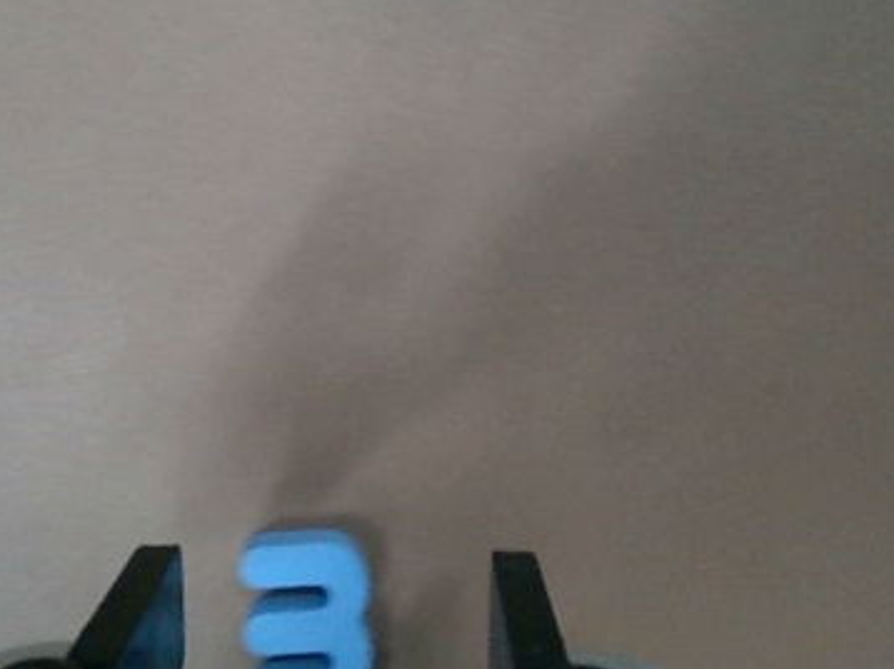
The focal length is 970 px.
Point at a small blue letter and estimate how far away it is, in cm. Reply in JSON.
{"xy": [308, 620], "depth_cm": 18.7}
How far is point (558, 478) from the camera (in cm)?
19.4
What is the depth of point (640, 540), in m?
0.196
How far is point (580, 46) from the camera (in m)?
0.186
